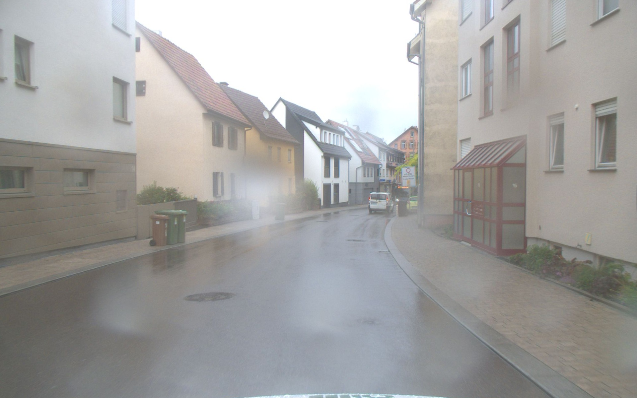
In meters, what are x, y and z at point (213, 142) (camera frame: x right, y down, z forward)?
(-6.04, -2.79, 29.39)

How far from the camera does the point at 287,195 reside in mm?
45772

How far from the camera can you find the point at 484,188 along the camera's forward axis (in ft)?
48.4

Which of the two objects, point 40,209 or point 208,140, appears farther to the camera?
point 208,140

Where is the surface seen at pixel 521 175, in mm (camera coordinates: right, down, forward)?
(4872, -472, 13229)

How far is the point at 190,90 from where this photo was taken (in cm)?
2813

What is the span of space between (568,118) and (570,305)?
5670 millimetres

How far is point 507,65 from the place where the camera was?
1504cm

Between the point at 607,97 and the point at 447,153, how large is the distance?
16.0 m

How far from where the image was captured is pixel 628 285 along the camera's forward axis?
769 centimetres

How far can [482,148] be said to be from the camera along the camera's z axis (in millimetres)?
16597

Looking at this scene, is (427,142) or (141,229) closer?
(141,229)

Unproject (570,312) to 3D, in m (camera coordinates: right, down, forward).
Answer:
(3.20, 1.44, 6.96)

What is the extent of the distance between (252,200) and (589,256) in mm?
25343

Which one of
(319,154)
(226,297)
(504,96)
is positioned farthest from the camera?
(319,154)

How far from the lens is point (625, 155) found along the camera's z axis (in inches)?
373

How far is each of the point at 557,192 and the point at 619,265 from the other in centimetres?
393

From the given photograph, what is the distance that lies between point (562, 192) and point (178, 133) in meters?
21.0

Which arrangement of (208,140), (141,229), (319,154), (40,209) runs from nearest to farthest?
(40,209) < (141,229) < (208,140) < (319,154)

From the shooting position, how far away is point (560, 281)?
359 inches

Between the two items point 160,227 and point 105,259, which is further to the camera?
point 160,227

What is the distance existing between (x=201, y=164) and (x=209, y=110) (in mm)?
2704

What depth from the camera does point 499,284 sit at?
9252mm
